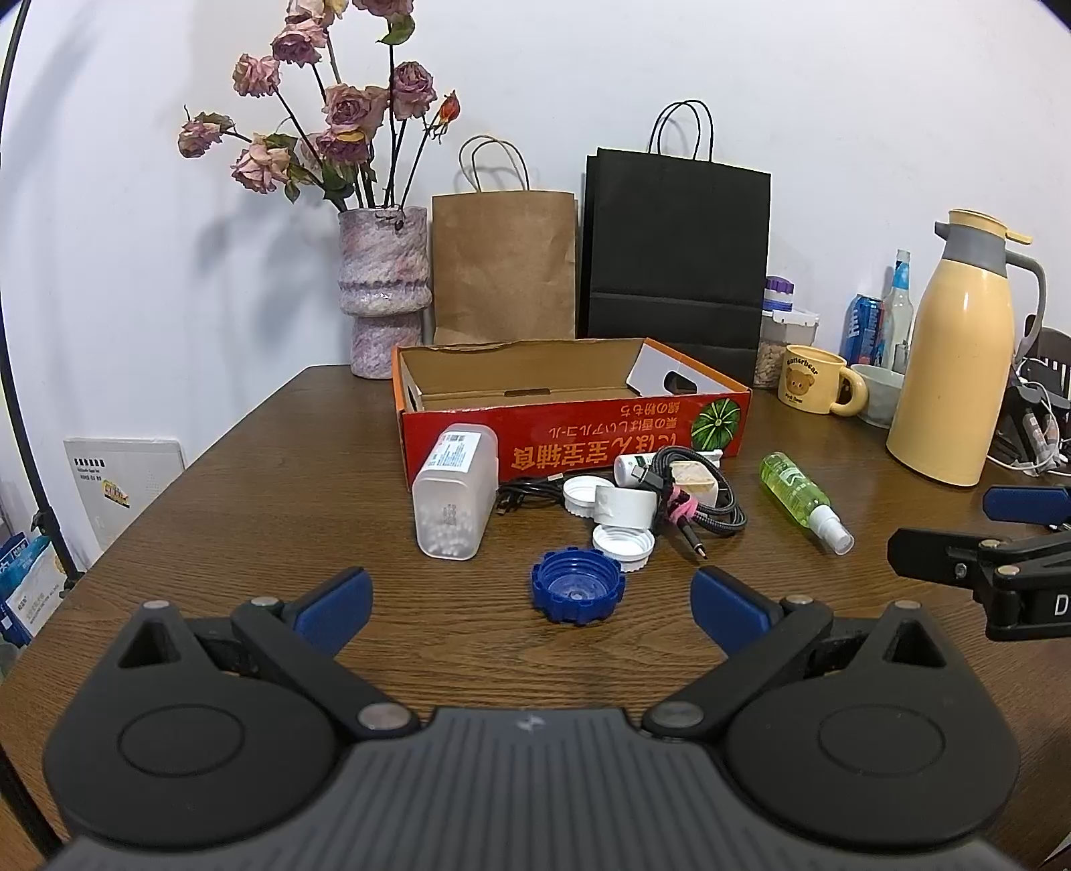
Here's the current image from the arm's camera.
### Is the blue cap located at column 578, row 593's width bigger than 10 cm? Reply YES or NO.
NO

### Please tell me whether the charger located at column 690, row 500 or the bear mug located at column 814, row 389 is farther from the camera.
bear mug

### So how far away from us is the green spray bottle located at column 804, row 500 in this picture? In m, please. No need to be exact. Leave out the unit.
0.36

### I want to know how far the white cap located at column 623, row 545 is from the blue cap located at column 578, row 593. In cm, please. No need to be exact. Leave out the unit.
6

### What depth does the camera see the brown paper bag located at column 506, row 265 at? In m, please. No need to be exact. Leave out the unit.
0.67

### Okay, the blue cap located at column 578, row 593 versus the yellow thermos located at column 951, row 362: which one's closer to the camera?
blue cap

